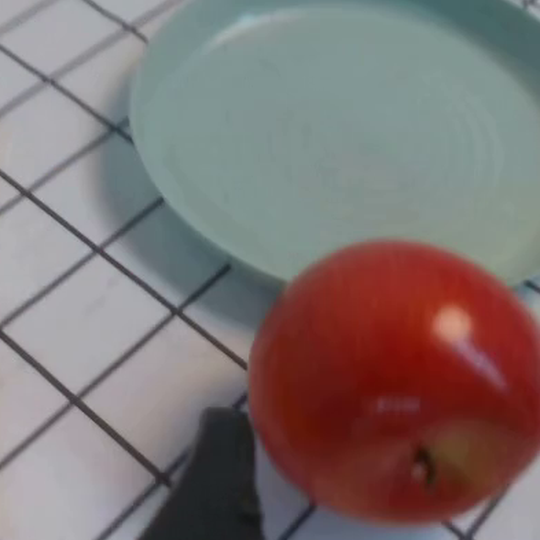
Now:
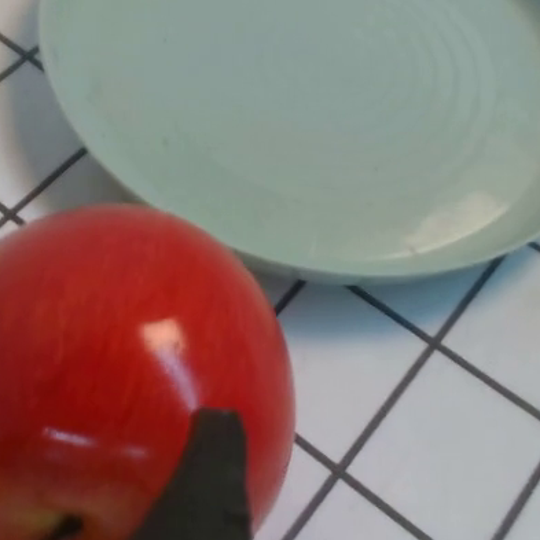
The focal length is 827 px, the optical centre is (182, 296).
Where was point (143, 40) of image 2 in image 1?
[209, 117]
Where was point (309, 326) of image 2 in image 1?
hidden
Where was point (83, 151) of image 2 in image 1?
[159, 201]
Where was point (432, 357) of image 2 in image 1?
hidden
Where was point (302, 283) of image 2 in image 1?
hidden
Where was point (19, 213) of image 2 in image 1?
[106, 249]
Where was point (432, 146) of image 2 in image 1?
[446, 204]
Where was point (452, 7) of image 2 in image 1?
[465, 95]
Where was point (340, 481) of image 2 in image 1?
hidden
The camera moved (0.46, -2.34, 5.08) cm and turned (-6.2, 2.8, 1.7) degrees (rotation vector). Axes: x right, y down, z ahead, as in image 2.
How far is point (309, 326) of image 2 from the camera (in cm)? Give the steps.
Match in image 1: hidden, so can't triangulate
Depth ≈ 22.2 cm
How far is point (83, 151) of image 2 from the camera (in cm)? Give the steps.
Match in image 1: (159, 201)
Lens distortion: small
Corrected for the turn = (159, 201) rotated by (6.2, -2.8, -1.7) degrees = (113, 110)
Parallax in y = 110 − 151 = -41 px
Pixels from centre = 110 − 296 = -186 px
Depth = (focal length × move down − pixels from centre × move ahead) / parallax = (827 × (-2.34) − (-186) × 5.08) / (-41) = (-1935.18 − (-944.88)) / (-41) = -990.3 / (-41) = 24.2 cm
